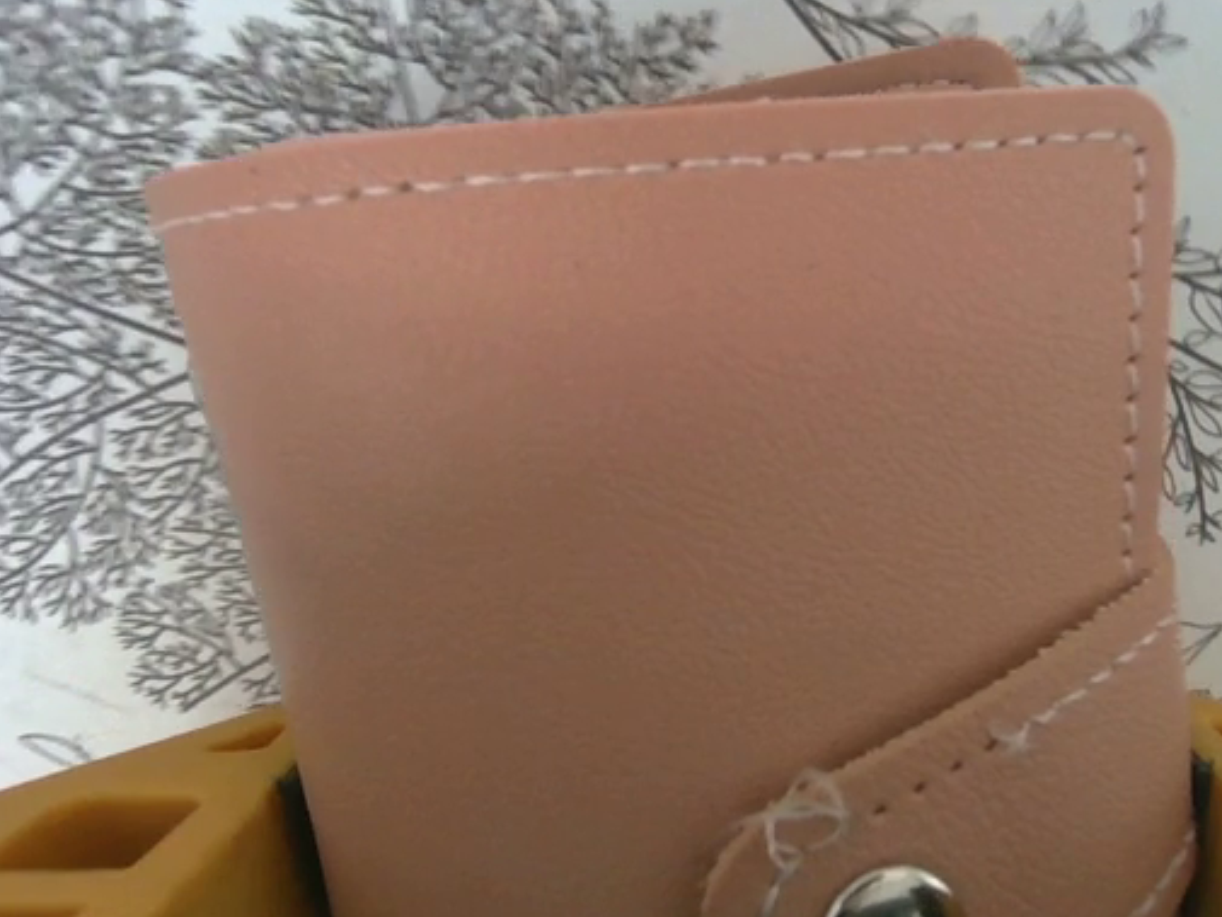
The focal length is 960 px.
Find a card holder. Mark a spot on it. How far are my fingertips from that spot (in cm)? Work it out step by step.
Where the fingertips would meet: pixel (753, 740), depth ≈ 9.4 cm
Card holder: pixel (673, 516), depth ≈ 5.9 cm
Forward = object depth - fingertip depth = 5.9 - 9.4 = -3.5 cm
Right of the fingertips ≈ -0.5 cm
Down from the fingertips ≈ -2.6 cm
Straight-line distance = sqrt(forward^2 + right^2 + down^2) = sqrt((-3.5)^2 + (-0.5)^2 + (-2.6)^2) = 4.4 cm
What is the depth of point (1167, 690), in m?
0.07
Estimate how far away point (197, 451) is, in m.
0.09
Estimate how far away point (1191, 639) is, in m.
0.10
